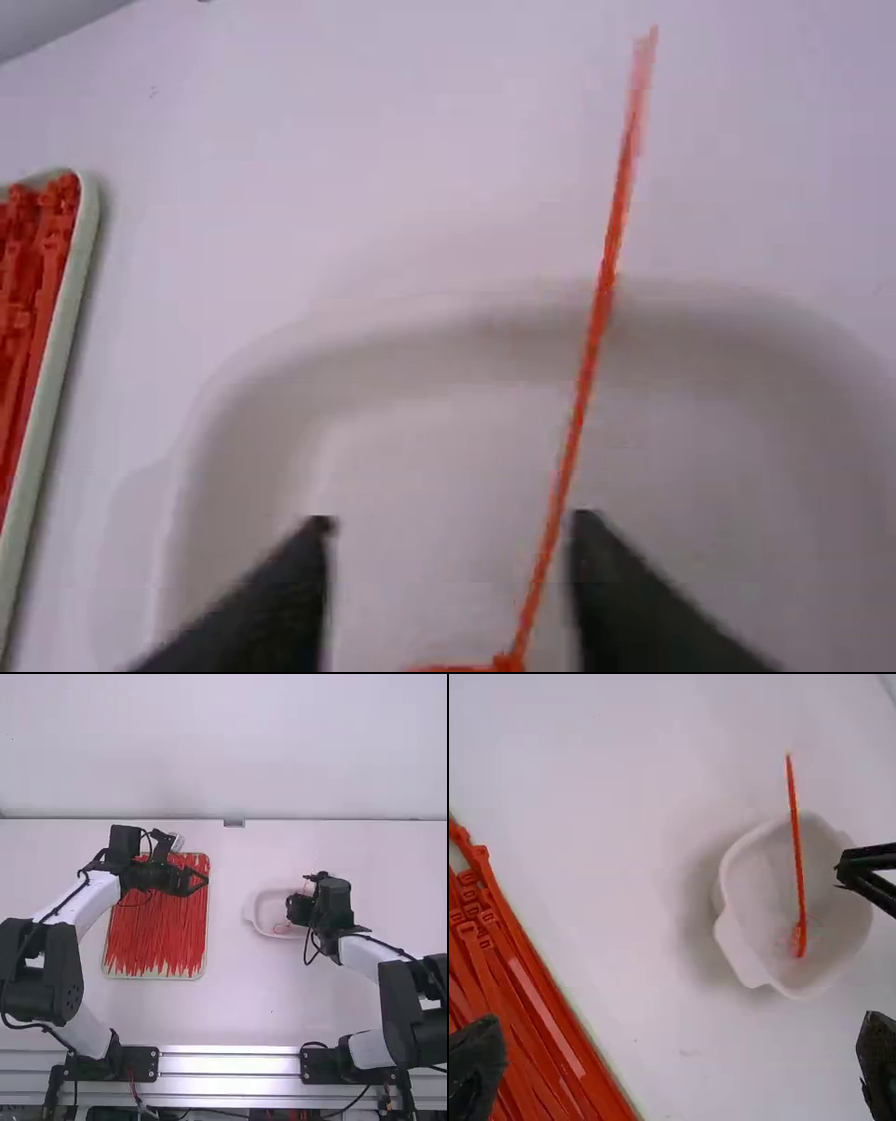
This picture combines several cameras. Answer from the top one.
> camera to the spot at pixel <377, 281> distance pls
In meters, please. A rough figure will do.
Approx. 0.21 m.
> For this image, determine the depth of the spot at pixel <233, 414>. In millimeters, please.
Approx. 176 mm.
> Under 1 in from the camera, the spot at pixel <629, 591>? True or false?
False.
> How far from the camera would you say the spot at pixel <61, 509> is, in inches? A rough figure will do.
Approx. 10 in.
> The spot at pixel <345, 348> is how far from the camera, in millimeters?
Approx. 170 mm.
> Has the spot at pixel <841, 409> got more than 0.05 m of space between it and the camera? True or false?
True.
